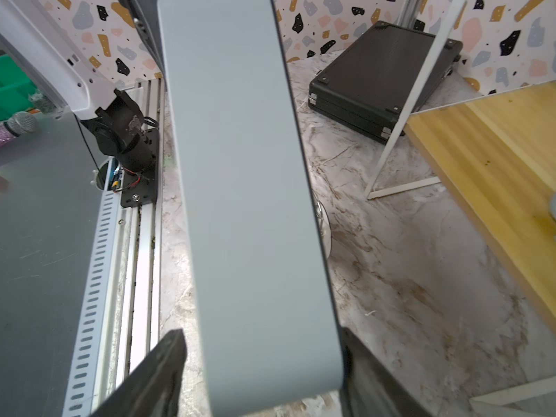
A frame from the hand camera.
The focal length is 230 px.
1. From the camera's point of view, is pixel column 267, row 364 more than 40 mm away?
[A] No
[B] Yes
B
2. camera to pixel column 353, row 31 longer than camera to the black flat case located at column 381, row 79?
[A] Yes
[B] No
A
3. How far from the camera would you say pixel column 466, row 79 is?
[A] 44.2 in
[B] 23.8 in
B
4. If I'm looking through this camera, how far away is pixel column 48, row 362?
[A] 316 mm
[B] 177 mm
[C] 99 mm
A
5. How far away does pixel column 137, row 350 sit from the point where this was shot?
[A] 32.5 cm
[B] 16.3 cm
A
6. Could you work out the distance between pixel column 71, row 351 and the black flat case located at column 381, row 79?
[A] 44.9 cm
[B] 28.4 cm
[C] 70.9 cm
C
